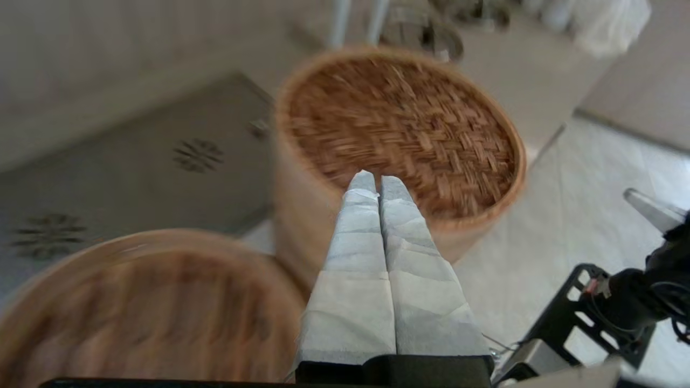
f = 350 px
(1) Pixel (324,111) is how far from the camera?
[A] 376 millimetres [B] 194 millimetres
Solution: A
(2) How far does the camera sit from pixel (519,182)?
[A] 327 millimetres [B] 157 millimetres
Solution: A
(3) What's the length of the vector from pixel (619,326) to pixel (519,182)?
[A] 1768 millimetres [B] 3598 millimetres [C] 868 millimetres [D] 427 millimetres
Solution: D
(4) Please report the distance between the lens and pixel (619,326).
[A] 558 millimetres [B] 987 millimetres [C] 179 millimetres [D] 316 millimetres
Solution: A
